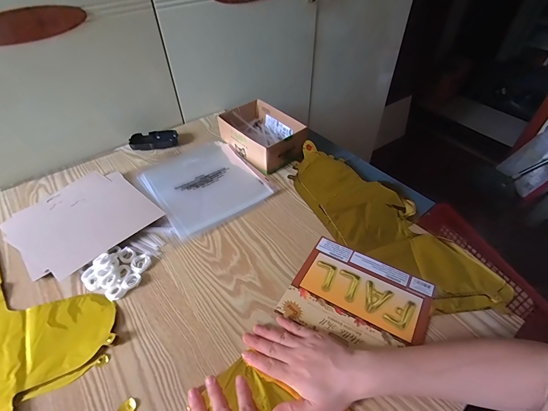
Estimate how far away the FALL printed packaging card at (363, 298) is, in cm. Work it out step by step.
Edges: (295, 276), (426, 334)
True size ≈ 21.4 cm
Size in the image = √((426 − 295)² + (334 − 276)²) = 143 px
Focal length ≈ 300 px
Depth = focal length × true size / size in the image = 300 × 21.4 / 143 = 44.9 cm
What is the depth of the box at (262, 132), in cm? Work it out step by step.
Edges: (222, 113), (300, 159)
True size ≈ 21.6 cm
Size in the image = √((300 − 222)² + (159 − 113)²) = 91 px
Depth = focal length × true size / size in the image = 300 × 21.6 / 91 = 71.2 cm
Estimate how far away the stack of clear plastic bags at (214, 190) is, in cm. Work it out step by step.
Edges: (166, 218), (258, 172)
True size ≈ 21.4 cm
Size in the image = √((258 − 166)² + (218 − 172)²) = 103 px
Depth = focal length × true size / size in the image = 300 × 21.4 / 103 = 62.3 cm
